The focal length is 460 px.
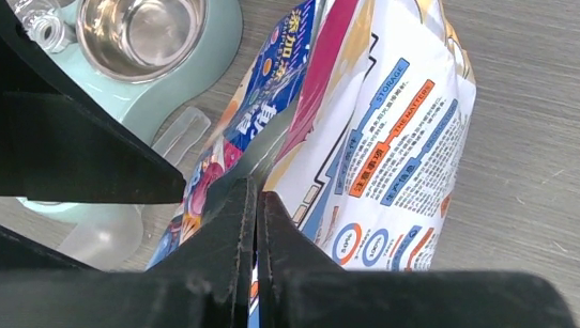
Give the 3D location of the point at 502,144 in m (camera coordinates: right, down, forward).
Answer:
(0.184, -0.017, 0.410)

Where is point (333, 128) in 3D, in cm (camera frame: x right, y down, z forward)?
(1.5, -1.3, 16.4)

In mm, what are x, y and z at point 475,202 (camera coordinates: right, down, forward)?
(161, 33, 412)

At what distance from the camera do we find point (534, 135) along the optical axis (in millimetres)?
405

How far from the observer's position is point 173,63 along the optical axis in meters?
0.415

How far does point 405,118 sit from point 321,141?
0.064 metres

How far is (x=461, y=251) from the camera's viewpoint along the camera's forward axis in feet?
1.351

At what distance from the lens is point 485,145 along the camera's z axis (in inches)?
16.22

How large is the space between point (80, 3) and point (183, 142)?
168 mm

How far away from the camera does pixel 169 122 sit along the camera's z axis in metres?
0.466

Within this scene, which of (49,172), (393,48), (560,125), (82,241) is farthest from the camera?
(82,241)

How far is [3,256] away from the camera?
0.098 meters

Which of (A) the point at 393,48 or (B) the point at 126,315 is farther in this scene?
(A) the point at 393,48

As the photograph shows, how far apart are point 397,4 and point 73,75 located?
13.97 inches

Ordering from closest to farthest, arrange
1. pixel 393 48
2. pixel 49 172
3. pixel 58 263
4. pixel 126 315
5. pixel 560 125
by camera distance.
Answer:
pixel 126 315 → pixel 58 263 → pixel 49 172 → pixel 393 48 → pixel 560 125

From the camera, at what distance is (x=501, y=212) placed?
40.7 centimetres

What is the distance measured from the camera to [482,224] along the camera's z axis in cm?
41.0

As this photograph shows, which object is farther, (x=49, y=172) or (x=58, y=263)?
(x=49, y=172)

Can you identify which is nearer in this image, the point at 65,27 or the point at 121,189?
the point at 121,189

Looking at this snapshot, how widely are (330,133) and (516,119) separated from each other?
12.06 inches

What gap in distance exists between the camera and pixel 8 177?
16.6 centimetres

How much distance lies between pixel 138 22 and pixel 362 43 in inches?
14.42

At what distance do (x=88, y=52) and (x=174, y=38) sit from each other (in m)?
0.085
